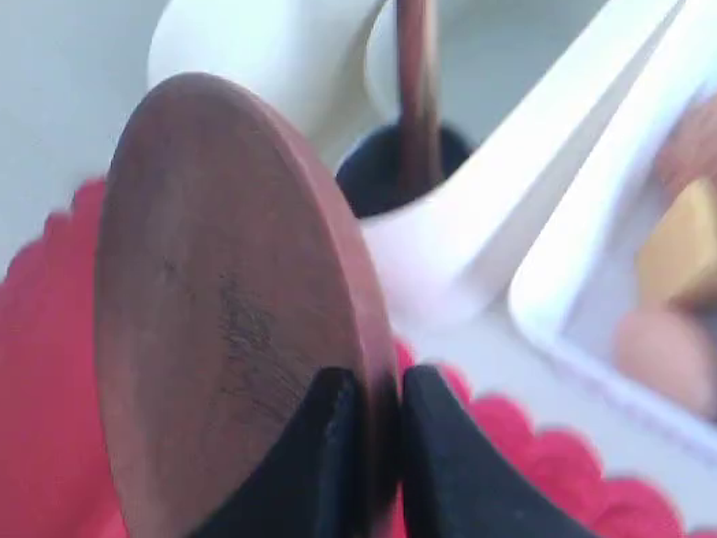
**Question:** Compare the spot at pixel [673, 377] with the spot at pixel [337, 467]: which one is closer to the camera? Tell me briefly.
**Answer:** The spot at pixel [337, 467], it seems.

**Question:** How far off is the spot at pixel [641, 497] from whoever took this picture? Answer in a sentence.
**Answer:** The camera is 0.314 m from the spot at pixel [641, 497].

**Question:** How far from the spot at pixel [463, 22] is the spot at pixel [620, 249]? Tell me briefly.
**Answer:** Roughly 0.184 m in a straight line.

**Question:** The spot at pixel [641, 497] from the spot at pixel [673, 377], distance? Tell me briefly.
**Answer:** Close to 0.066 m.

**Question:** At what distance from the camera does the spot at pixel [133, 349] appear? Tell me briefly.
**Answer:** Somewhere near 0.189 m.

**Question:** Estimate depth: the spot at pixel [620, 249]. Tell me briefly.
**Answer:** Roughly 0.343 m from the viewpoint.

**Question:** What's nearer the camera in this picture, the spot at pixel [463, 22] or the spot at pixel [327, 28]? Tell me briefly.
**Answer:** Going with the spot at pixel [327, 28].

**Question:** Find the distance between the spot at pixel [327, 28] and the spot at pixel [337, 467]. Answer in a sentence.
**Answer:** The distance is about 0.316 m.

